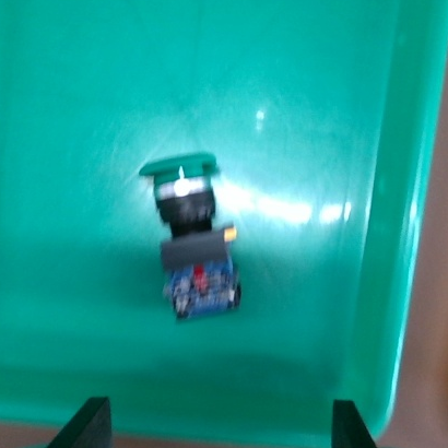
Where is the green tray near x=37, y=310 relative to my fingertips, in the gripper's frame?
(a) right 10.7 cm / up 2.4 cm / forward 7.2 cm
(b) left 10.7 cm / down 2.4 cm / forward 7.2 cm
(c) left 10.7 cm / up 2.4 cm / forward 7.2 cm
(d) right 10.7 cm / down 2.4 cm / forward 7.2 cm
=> (c) left 10.7 cm / up 2.4 cm / forward 7.2 cm
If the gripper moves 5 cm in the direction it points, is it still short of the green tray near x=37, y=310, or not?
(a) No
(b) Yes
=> (b) Yes
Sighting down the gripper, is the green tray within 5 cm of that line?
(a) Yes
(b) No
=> (b) No
